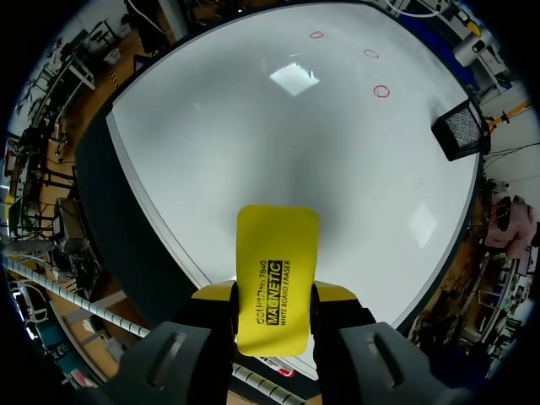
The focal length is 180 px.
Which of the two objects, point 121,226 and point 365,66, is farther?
point 365,66

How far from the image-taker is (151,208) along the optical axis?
0.171m

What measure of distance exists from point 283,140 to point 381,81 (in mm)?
211

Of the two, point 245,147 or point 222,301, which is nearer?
point 222,301

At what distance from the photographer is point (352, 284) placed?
0.170 m

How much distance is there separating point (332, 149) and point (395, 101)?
0.160 m

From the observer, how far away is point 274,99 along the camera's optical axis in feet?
0.608

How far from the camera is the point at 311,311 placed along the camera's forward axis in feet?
0.285

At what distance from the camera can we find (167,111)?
18.2 centimetres

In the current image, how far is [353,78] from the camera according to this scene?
0.631 ft

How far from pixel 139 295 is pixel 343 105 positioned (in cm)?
36.1

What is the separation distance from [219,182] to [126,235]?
0.146m

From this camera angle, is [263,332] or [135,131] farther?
[135,131]

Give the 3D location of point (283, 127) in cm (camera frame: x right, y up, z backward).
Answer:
(1.0, 8.7, -18.2)

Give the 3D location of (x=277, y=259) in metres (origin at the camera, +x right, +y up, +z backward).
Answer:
(0.001, -0.028, -0.092)

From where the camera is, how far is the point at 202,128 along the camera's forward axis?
0.592 ft

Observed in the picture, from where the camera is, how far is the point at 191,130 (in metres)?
0.180

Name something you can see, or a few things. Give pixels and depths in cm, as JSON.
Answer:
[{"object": "eraser", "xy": [278, 245], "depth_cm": 9.3}]
